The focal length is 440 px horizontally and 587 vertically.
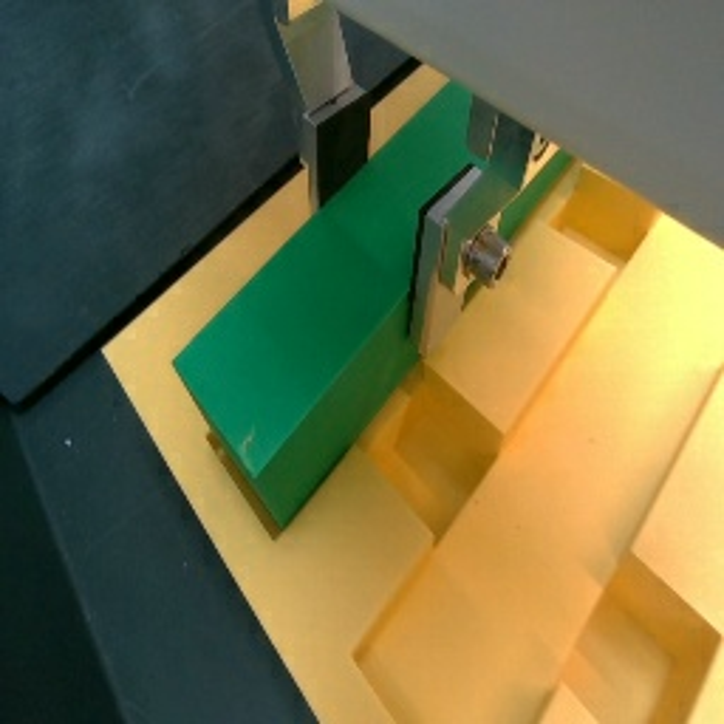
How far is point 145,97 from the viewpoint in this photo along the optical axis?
256 millimetres

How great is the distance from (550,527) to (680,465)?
0.127ft

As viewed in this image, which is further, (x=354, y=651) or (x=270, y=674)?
(x=270, y=674)

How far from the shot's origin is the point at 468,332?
157 mm

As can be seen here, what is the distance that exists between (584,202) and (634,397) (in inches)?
3.06

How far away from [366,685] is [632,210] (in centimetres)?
17.1

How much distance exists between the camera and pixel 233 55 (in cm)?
27.8

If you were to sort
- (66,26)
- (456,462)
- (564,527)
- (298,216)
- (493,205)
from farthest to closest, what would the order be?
(66,26)
(298,216)
(456,462)
(564,527)
(493,205)

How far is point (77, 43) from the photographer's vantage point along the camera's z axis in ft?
0.790

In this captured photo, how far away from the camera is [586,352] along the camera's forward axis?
6.21 inches

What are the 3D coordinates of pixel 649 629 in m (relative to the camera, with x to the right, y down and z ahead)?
(0.087, 0.058, 0.129)

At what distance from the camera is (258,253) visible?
0.189 meters

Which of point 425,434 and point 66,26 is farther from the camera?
point 66,26

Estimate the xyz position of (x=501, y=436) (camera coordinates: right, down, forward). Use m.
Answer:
(0.047, 0.017, 0.140)

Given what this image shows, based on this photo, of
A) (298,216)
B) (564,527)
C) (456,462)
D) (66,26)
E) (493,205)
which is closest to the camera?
(493,205)

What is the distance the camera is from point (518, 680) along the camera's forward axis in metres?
0.116

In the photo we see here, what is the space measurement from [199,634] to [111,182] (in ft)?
0.628

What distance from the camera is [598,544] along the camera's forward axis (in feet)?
0.424

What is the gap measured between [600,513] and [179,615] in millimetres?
158

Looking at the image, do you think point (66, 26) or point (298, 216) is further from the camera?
point (66, 26)

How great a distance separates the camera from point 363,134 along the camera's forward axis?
0.142m

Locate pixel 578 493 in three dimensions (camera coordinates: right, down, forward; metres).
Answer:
(0.070, 0.030, 0.136)

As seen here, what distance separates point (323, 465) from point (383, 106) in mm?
156
